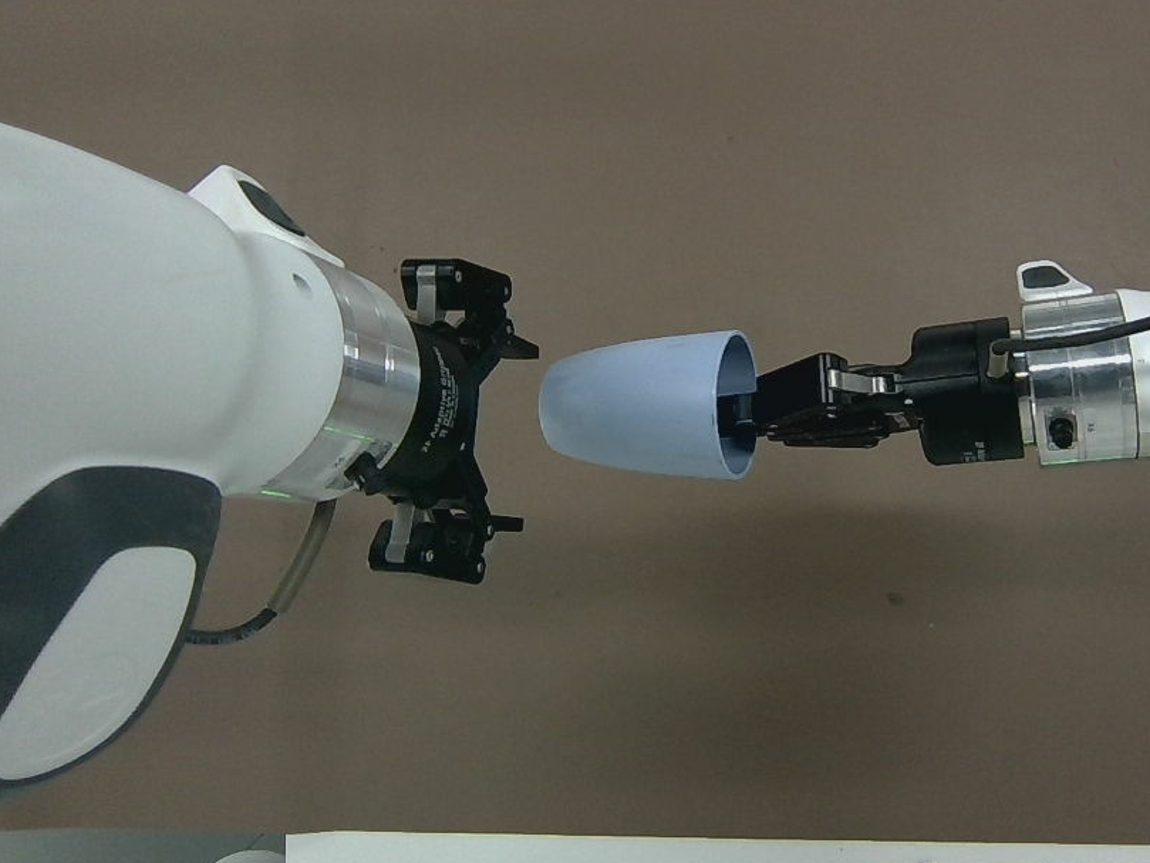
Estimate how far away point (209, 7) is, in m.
0.879
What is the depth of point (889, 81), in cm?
87.9
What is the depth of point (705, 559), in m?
0.841
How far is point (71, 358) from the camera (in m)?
0.221
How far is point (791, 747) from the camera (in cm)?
82.3
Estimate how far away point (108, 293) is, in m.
0.226
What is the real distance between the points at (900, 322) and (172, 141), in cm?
67.3
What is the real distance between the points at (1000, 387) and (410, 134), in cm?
62.1
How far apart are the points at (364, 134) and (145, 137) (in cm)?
19.8
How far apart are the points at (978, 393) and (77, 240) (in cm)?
38.0
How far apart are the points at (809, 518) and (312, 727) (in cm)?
45.7
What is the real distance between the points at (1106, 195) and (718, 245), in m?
0.352
